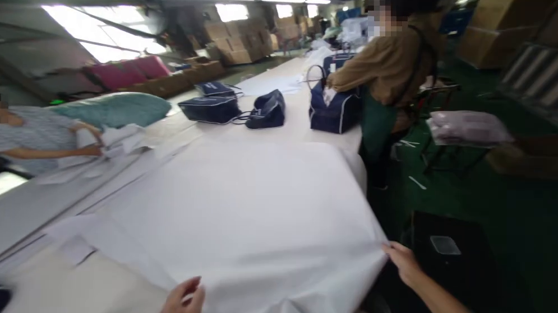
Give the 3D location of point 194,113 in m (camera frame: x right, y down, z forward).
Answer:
(-0.669, -0.463, 1.426)

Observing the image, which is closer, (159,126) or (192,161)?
(192,161)

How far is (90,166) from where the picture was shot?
1.129 m

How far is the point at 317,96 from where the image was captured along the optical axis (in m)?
0.891

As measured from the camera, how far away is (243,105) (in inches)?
67.46

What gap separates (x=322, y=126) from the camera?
95.0 cm

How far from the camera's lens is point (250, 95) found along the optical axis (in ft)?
5.938

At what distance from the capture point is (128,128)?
1293 millimetres

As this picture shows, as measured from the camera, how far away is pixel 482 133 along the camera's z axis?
3.091ft

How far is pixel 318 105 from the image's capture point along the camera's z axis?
0.897 m

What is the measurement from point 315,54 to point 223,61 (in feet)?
19.660

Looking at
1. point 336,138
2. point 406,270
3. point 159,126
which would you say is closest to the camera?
point 406,270

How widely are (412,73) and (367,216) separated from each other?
72.9 centimetres

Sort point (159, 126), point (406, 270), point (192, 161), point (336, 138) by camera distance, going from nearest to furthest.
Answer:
point (406, 270), point (336, 138), point (192, 161), point (159, 126)

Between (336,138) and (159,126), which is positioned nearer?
(336,138)

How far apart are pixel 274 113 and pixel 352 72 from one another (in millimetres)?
549

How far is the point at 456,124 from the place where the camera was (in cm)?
103.8

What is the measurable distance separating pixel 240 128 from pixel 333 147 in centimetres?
76.1

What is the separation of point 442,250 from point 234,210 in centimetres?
86.1

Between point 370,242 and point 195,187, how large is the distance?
77.2 centimetres

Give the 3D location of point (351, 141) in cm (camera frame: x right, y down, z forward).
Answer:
(38.6, -10.8, 89.7)

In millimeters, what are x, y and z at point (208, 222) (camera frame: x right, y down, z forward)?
(-274, 345, 741)
